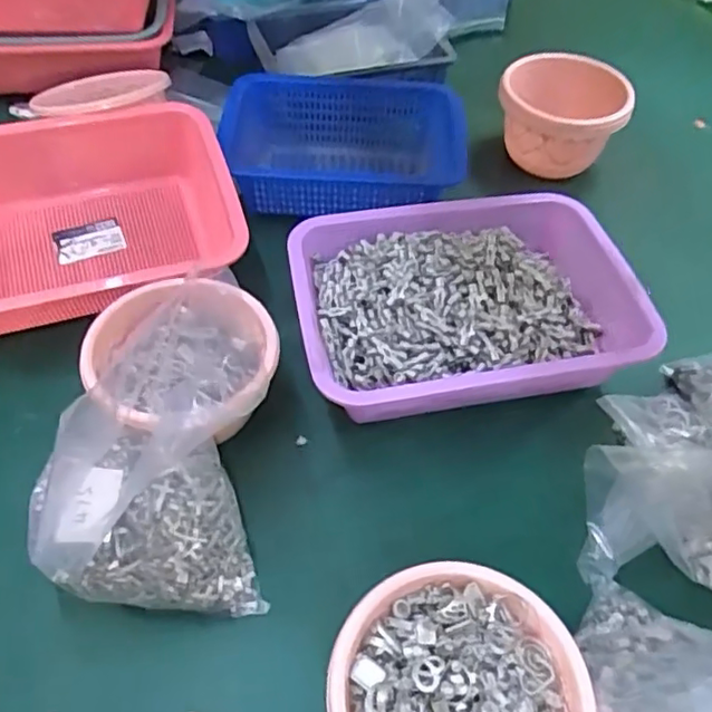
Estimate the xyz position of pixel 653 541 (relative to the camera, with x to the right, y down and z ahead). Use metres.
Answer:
(0.228, 0.142, 0.513)

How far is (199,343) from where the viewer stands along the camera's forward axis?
556 mm

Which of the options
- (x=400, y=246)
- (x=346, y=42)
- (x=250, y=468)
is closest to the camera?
(x=250, y=468)

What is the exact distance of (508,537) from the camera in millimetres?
529

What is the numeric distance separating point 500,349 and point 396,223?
17.1cm

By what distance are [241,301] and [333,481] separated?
17.1 centimetres

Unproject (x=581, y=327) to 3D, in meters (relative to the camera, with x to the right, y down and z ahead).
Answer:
(0.210, -0.026, 0.621)

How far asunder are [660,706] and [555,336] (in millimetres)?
299

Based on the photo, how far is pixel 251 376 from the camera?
55.2 centimetres

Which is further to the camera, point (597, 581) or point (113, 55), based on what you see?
point (113, 55)

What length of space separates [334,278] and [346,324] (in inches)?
2.13

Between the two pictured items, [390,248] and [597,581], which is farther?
[390,248]

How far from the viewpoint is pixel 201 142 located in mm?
697

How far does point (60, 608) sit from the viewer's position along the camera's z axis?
1.630 ft

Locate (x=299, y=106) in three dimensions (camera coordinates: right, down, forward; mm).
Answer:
(-67, -296, 795)

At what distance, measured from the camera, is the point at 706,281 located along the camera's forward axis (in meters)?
0.842

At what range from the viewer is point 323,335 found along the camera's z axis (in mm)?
578

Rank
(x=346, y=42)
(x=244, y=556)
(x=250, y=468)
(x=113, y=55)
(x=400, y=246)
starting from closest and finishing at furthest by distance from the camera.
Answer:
(x=244, y=556) → (x=250, y=468) → (x=400, y=246) → (x=113, y=55) → (x=346, y=42)

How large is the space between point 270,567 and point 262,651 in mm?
61

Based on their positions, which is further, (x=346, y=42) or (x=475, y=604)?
(x=346, y=42)

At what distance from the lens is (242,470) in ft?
1.837

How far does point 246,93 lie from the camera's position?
0.792m

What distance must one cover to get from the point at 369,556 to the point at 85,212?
0.477m
